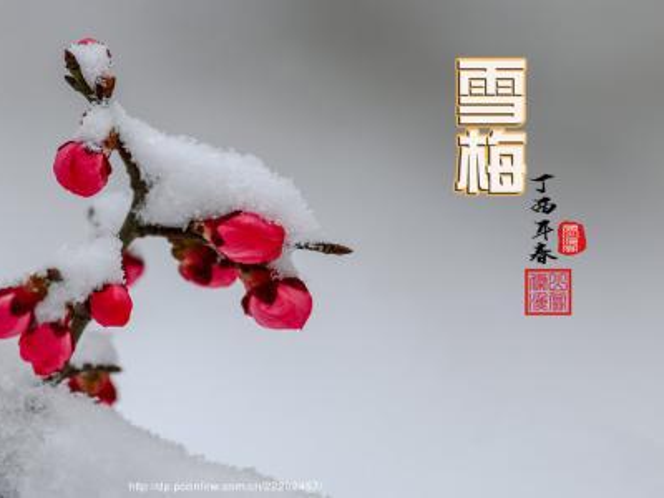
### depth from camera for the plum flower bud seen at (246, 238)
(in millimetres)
The depth is 188 mm.

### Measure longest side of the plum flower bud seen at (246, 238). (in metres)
Best guess, 0.011 m.

